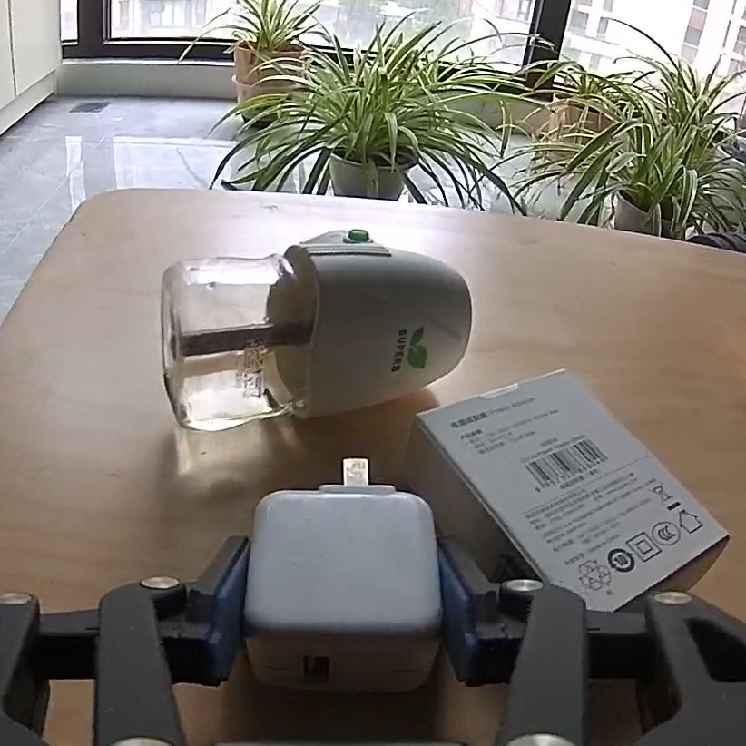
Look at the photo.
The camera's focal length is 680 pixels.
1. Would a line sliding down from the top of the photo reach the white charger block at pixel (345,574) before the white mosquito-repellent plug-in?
no
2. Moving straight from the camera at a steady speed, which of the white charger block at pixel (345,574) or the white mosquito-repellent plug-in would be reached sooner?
the white charger block
